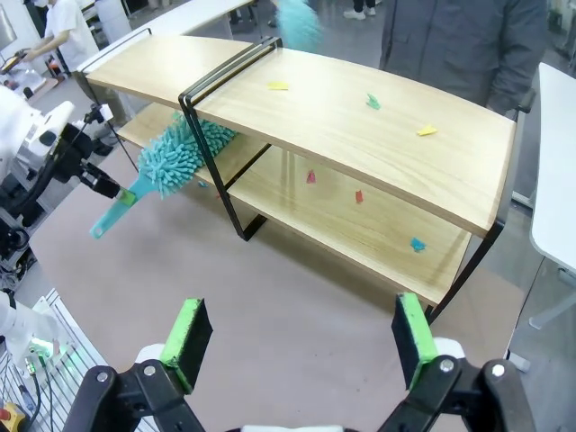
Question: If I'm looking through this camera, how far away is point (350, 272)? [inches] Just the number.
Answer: 24.5

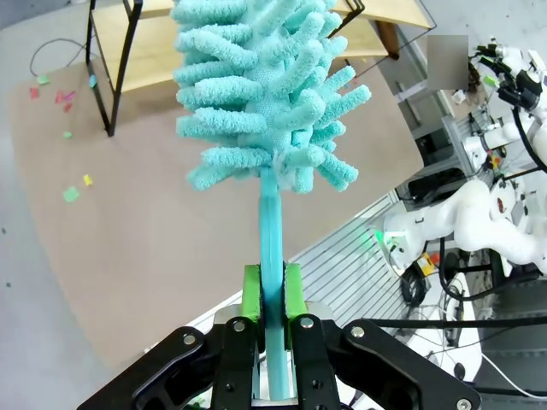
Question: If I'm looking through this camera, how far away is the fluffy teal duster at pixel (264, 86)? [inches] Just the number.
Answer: 4.4

